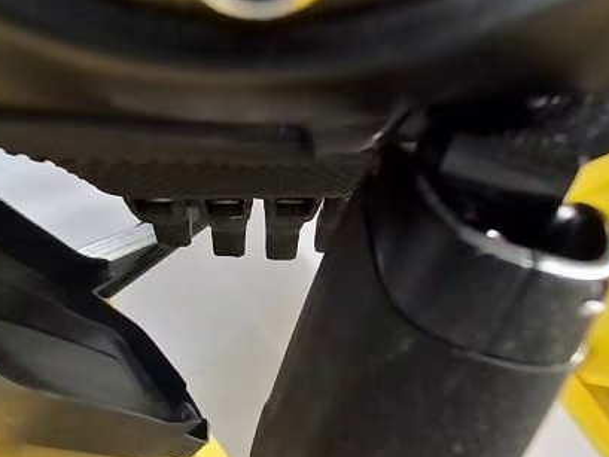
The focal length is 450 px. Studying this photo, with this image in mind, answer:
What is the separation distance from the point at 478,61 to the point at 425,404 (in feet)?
0.141

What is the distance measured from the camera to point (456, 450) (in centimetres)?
6.2

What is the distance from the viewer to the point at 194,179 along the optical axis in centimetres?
8.0

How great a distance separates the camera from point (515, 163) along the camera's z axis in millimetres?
61

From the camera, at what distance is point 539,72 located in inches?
2.20

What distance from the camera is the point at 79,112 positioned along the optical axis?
54 mm

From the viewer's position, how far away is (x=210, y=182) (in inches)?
3.15

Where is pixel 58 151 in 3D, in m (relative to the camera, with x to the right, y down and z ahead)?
(-0.034, -0.011, 0.061)

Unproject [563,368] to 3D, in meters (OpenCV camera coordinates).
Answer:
(0.033, 0.018, 0.060)

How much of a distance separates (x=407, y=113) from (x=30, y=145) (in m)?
0.049

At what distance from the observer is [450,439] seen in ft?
0.204

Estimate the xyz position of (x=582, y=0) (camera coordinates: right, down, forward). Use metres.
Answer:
(0.028, -0.022, 0.050)

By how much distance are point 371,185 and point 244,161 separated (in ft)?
0.059

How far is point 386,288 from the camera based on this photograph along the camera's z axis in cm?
6.1

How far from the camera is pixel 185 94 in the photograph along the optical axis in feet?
0.171
